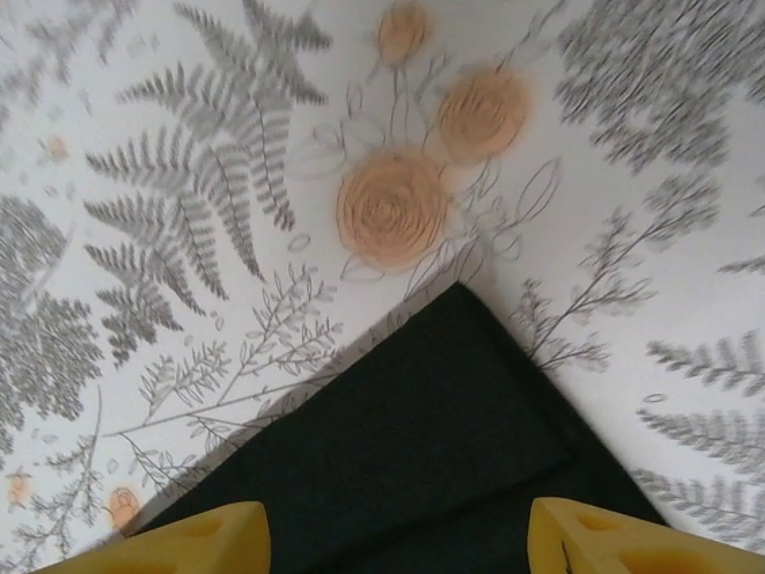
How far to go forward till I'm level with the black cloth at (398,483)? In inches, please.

About 3 in along the axis.

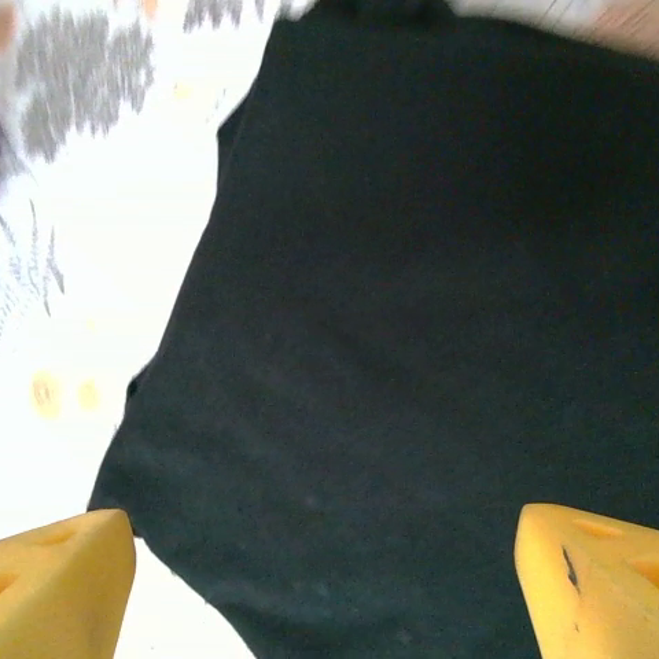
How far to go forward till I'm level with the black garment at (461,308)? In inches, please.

About 4 in along the axis.

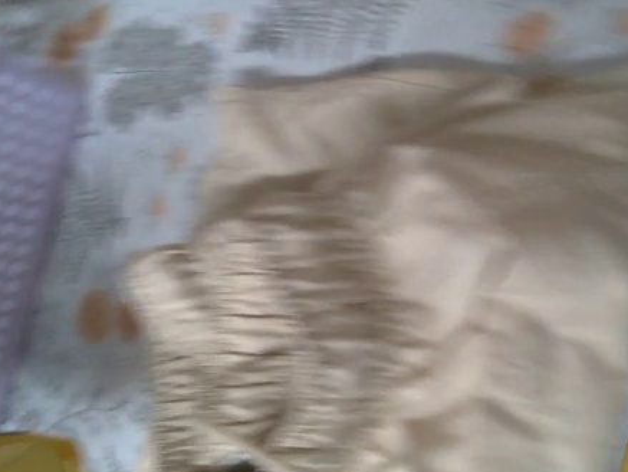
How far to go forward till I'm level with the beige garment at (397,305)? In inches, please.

About 4 in along the axis.

